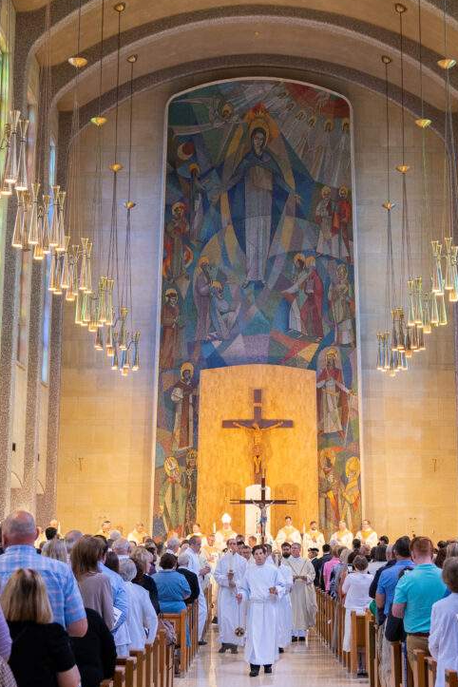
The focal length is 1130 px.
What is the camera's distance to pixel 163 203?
28.1 m

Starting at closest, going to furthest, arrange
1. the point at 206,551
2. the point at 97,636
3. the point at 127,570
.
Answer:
1. the point at 97,636
2. the point at 127,570
3. the point at 206,551

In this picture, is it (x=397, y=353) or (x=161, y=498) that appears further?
(x=161, y=498)

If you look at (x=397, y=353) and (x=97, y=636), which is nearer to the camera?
(x=97, y=636)

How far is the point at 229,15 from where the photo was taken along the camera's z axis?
25509mm

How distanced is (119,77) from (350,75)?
570 cm

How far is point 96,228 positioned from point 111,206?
679 millimetres

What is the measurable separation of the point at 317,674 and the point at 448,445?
13810mm

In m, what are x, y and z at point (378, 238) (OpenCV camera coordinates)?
(3.75, -2.62, 28.11)

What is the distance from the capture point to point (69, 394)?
27.4 metres

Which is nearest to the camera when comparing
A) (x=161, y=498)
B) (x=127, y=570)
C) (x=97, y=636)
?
(x=97, y=636)

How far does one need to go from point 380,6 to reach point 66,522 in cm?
1389

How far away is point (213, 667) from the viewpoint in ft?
49.0

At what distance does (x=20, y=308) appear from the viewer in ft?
80.7

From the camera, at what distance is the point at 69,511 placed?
2694 centimetres

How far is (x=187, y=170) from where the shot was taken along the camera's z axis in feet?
93.1

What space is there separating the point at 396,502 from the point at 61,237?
50.9 ft

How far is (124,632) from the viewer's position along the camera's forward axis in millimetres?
9233

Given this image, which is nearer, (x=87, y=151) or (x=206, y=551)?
(x=206, y=551)

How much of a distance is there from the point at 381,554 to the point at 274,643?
3.42 m

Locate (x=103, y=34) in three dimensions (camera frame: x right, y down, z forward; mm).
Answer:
(-2804, -6867, 24881)

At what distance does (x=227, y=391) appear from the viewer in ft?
90.4

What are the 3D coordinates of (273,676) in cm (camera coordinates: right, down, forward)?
(54, 403, 1389)
